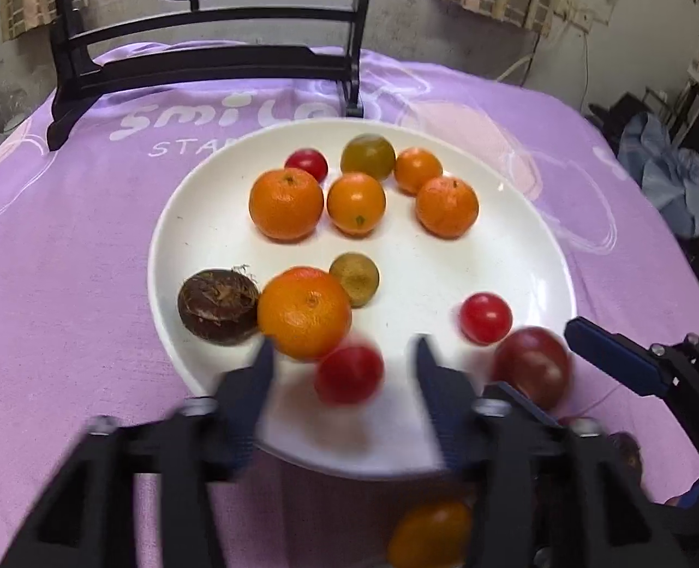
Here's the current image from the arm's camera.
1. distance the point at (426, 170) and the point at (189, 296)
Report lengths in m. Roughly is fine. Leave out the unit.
0.18
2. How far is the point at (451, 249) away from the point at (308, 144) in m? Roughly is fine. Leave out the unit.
0.13
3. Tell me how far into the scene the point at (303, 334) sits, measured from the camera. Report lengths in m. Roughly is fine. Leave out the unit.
0.14
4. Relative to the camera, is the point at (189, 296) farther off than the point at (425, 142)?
No.
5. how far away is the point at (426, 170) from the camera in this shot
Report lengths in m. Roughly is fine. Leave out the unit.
0.23
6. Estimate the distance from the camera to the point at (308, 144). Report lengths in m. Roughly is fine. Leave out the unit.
0.24
